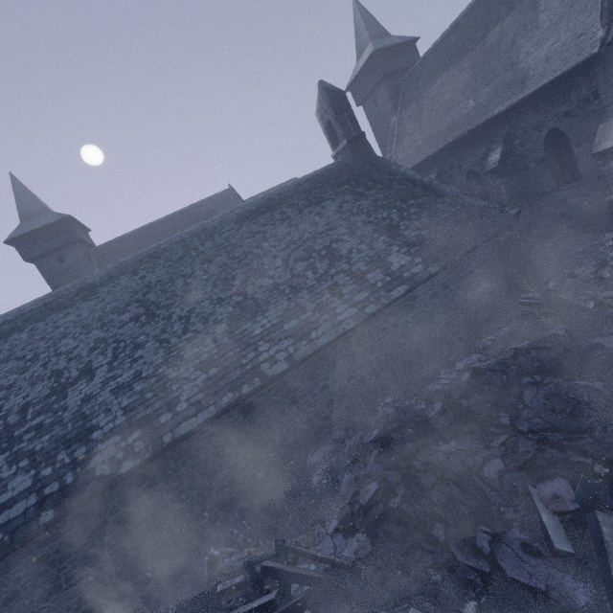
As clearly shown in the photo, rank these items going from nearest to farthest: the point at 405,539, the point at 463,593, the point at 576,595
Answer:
the point at 576,595, the point at 463,593, the point at 405,539

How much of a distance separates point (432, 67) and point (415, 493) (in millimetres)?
24035

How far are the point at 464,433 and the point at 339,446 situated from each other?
3518mm

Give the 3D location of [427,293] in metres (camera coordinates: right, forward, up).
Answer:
(4.52, 11.43, 0.48)

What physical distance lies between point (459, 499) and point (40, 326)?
15.0m

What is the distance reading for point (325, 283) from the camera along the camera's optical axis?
37.8 ft

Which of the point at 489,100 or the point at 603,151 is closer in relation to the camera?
the point at 603,151

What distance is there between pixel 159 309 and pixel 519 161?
17.9m

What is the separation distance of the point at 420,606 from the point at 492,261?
11.6 m

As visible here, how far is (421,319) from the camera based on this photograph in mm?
11375

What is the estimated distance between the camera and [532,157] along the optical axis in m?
14.5

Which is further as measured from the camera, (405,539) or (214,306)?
(214,306)

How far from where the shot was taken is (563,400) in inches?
265

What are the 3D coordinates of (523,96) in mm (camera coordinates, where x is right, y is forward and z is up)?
(9340, 13195, 9051)

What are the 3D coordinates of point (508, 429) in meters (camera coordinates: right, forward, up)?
(4.33, 6.58, -2.64)

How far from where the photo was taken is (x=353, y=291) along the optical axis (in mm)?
11148

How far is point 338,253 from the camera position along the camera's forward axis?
1247 centimetres

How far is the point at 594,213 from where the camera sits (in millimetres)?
13500

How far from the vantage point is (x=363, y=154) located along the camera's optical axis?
54.5ft

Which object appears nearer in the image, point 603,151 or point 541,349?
point 541,349

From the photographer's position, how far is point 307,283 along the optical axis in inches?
458

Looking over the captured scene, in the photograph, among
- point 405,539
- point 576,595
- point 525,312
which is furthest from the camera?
point 525,312

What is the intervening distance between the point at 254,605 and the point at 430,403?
612 centimetres
